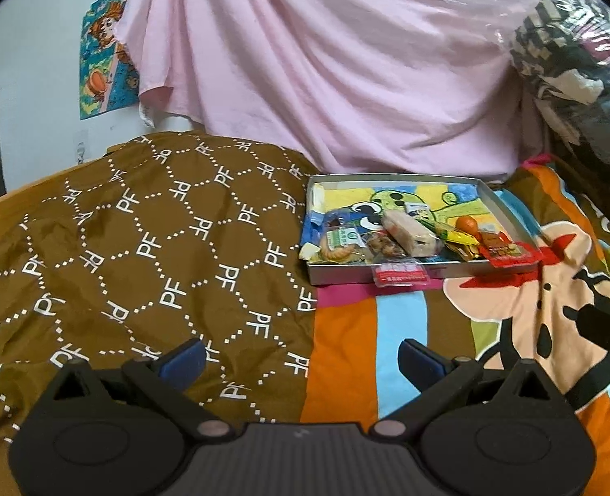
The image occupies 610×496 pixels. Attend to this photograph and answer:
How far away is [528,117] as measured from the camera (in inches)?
21.30

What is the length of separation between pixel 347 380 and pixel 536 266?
1.102 feet

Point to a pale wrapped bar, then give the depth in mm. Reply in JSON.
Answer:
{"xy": [411, 232], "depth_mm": 367}

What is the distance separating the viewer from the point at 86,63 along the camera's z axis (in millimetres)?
536

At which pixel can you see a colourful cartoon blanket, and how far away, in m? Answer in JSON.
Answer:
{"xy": [502, 311], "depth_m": 0.336}

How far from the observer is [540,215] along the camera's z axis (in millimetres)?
425

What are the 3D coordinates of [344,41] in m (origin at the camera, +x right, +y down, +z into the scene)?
(0.081, -0.428, 0.511)

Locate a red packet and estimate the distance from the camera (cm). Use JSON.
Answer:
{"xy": [510, 253], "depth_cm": 34.9}

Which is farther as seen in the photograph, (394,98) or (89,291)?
(394,98)

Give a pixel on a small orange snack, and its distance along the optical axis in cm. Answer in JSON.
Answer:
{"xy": [468, 224], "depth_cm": 39.9}

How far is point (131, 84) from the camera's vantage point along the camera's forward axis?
0.577 m

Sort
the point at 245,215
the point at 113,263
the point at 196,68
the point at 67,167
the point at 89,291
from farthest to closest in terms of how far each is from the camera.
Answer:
the point at 67,167 > the point at 196,68 > the point at 245,215 > the point at 113,263 > the point at 89,291

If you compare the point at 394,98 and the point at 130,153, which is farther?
the point at 394,98

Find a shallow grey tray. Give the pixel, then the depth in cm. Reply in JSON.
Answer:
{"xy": [498, 202], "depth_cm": 47.6}

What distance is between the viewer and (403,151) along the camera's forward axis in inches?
22.57

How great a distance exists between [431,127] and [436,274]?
0.350m

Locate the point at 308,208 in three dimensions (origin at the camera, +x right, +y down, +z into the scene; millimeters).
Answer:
(6, -63, 473)

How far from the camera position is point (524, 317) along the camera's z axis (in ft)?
1.046

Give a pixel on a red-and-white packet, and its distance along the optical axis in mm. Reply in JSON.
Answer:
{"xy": [399, 274], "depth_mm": 337}

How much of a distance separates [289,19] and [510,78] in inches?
21.02

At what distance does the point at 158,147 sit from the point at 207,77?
21.2 cm

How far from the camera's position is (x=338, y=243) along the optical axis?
391 mm

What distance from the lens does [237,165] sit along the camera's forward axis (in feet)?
1.505
